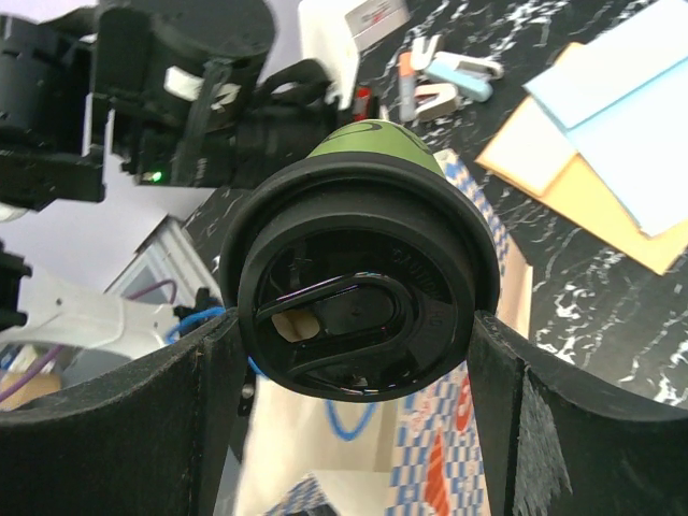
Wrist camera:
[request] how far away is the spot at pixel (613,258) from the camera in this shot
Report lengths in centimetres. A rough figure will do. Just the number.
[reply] 51
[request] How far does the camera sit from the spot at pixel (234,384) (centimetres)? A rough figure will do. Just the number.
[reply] 13
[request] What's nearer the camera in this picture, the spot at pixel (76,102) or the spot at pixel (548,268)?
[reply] spot at pixel (76,102)
